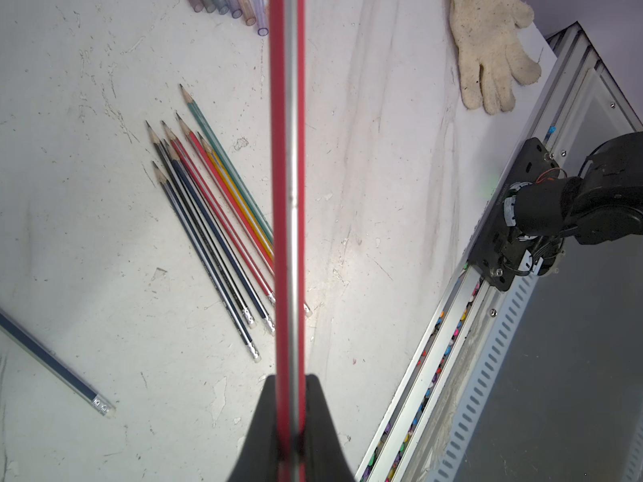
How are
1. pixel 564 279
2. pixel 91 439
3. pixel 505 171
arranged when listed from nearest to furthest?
pixel 91 439
pixel 505 171
pixel 564 279

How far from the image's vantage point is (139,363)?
0.209 m

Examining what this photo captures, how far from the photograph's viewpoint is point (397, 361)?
0.314 meters

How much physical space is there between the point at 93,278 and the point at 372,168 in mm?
277

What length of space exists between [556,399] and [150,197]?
57.7cm

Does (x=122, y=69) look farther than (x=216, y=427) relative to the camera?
No

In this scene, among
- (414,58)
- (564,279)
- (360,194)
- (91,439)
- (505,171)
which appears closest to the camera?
(91,439)

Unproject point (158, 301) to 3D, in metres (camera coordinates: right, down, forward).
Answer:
(-0.137, 0.047, 0.215)

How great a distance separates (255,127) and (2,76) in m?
0.187

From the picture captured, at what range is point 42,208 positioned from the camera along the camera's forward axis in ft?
0.600

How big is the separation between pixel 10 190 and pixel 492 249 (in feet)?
1.588

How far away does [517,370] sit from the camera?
39.4 cm

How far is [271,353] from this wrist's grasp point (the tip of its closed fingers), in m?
0.172

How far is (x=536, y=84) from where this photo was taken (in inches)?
16.65

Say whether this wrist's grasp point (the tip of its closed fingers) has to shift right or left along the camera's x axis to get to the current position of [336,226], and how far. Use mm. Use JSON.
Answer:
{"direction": "right", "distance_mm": 24}

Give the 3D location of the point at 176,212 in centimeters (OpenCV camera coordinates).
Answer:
(-12.4, -2.3, 21.8)

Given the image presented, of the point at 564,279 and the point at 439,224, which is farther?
the point at 564,279

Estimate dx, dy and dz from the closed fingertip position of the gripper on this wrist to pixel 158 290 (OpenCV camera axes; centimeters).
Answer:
(-12.8, -1.1, 12.0)

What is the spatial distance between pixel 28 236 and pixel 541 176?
1.893ft

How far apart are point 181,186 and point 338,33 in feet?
0.739

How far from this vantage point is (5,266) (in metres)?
0.173

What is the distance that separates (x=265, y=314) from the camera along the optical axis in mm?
248

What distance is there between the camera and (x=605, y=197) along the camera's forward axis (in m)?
0.275

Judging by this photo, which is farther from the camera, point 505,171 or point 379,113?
point 505,171

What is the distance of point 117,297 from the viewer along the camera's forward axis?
20.3 centimetres

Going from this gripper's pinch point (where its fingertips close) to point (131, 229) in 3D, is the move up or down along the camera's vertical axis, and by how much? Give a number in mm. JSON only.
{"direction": "up", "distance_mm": 58}

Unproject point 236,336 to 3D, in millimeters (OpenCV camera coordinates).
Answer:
(-78, 82, 241)
